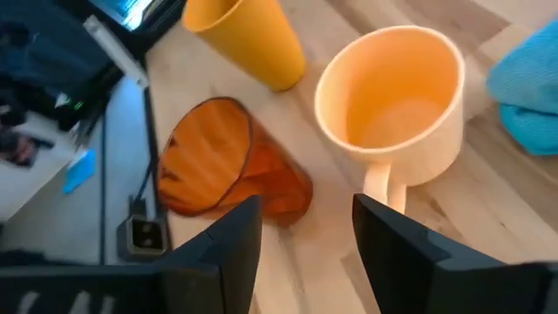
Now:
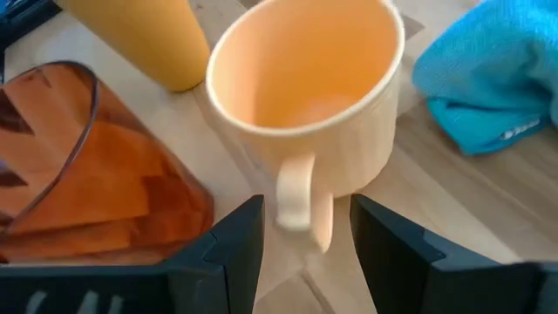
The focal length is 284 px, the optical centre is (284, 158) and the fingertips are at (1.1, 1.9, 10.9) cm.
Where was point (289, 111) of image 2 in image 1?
[373, 116]
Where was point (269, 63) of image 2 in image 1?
[358, 85]
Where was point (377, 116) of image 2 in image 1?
[440, 137]
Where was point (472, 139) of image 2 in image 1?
[536, 143]
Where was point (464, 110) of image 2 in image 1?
[533, 116]
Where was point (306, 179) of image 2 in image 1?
[385, 180]
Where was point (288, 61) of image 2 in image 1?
[372, 81]
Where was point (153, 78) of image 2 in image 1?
[260, 81]
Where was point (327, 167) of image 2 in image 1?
[401, 169]
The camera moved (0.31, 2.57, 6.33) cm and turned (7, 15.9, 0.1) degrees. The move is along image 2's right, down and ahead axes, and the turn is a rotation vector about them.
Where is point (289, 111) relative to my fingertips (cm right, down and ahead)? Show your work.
Match in image 1: (373, 116)
Lens distortion: small
With the camera's turn undone = (373, 116) rotated by (-7, -15.9, -0.1) degrees = (291, 152)
Parallax in y = 152 − 111 = 41 px
Pixels from centre = 152 − 158 = -6 px
Depth = (focal length × move down − pixels from centre × move ahead) ÷ parallax = (284 × 2.57 − (-6) × 6.33) ÷ 41 = (729.88 − (-37.98)) ÷ 41 = 767.86 ÷ 41 = 18.7 cm
Right of the camera = (x − centre x) × depth ÷ focal length = (289 − 284) × 18.7 ÷ 284 = 0.3 cm
Down from the camera = (y − centre y) × depth ÷ focal length = (111 − 158) × 18.7 ÷ 284 = -3.1 cm
Offset = (right, down, depth) − fingertips = (0.3, -3.1, 18.7) − (1.1, 1.9, 10.9) = (-0.8, -5.0, 7.8) cm
Would the fingertips close on that exact spot? no
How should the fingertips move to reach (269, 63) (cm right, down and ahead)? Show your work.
Match in image 1: (358, 85)
Lens distortion: small
With the camera's turn undone = (358, 85) rotated by (-7, -15.9, -0.1) degrees = (277, 123)
Parallax in y = 123 − 63 = 60 px
Pixels from centre = 123 − 158 = -35 px
Depth = (focal length × move down − pixels from centre × move ahead) ÷ parallax = (284 × 2.57 − (-35) × 6.33) ÷ 60 = (729.88 − (-221.55)) ÷ 60 = 951.43 ÷ 60 = 15.9 cm
Right of the camera = (x − centre x) × depth ÷ focal length = (269 − 284) × 15.9 ÷ 284 = -0.8 cm
Down from the camera = (y − centre y) × depth ÷ focal length = (63 − 158) × 15.9 ÷ 284 = -5.3 cm
Offset = (right, down, depth) − fingertips = (-0.8, -5.3, 15.9) − (1.1, 1.9, 10.9) = (-1.9, -7.2, 5.0) cm
Would the fingertips close on that exact spot? no
